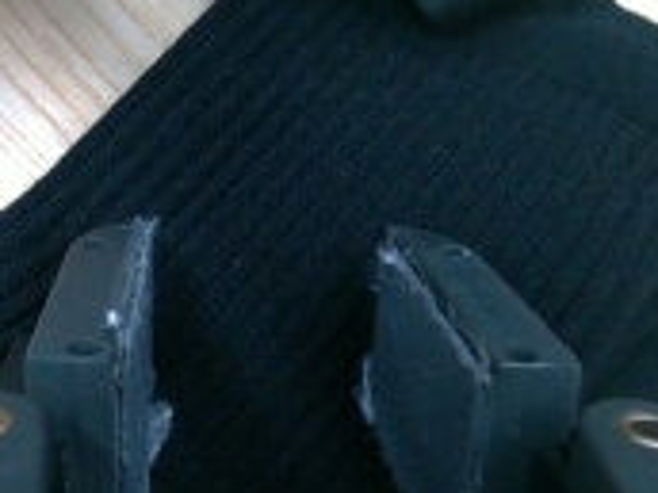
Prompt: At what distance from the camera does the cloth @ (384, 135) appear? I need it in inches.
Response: 4.6 in

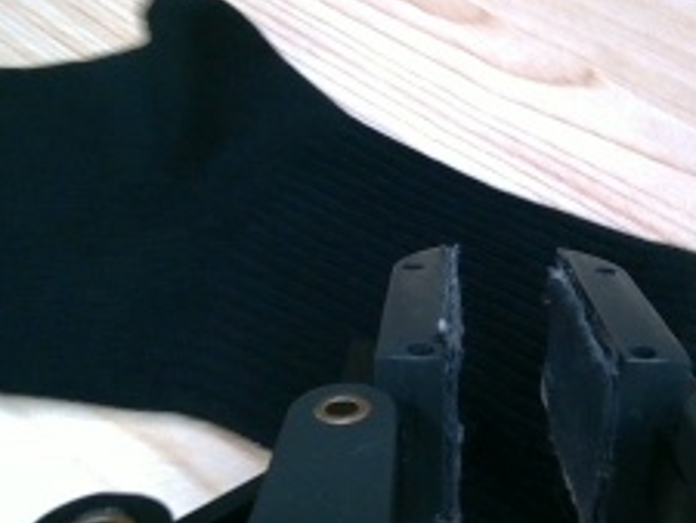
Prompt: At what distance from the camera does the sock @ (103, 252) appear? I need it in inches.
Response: 5.9 in

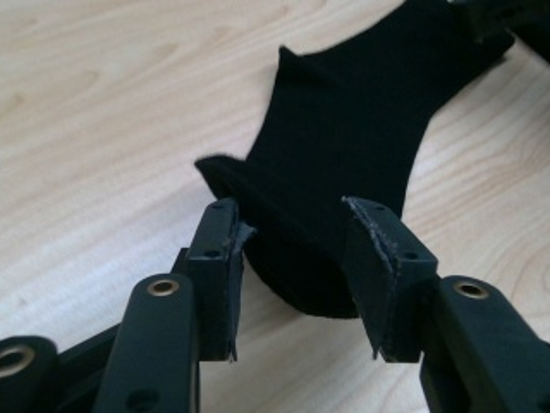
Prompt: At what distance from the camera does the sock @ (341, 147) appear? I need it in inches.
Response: 7.9 in

